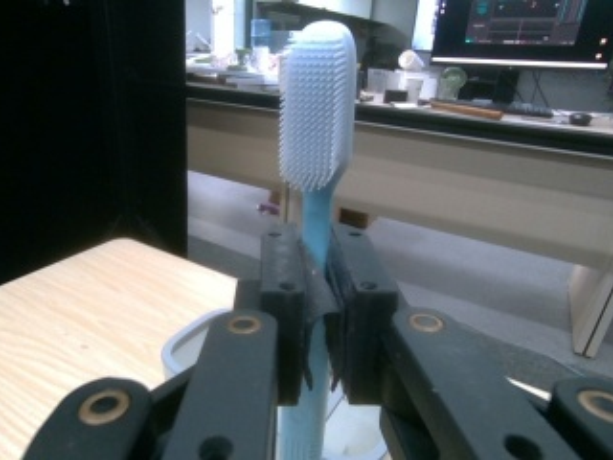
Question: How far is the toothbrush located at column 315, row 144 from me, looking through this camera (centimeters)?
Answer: 8.4 cm

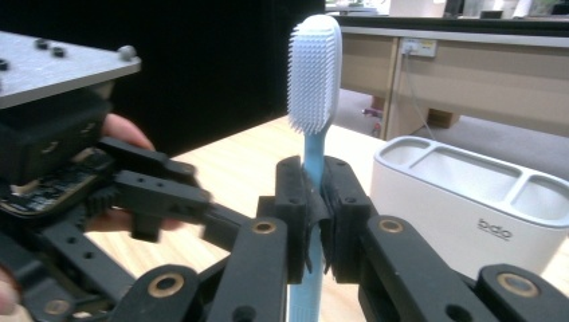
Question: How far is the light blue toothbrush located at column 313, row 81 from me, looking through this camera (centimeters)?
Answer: 8.3 cm

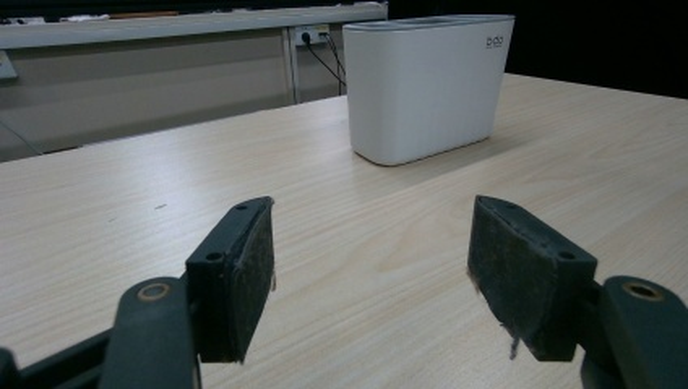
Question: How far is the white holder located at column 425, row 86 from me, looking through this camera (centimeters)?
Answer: 28.1 cm

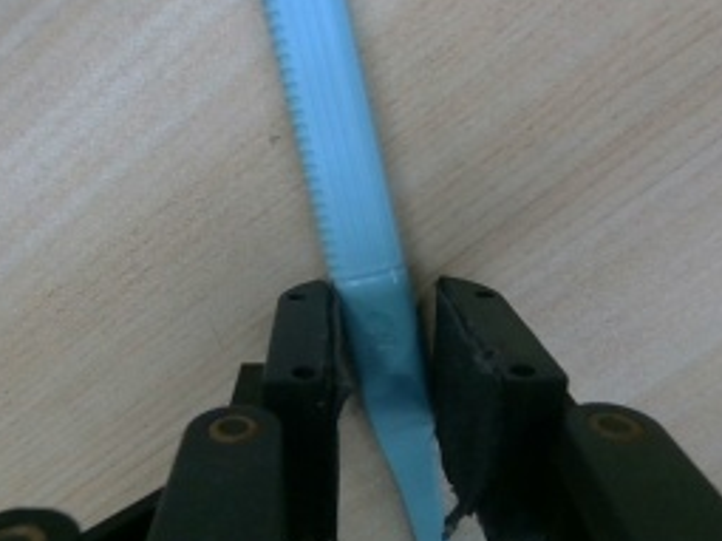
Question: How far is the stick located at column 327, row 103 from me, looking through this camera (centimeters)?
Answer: 8.8 cm

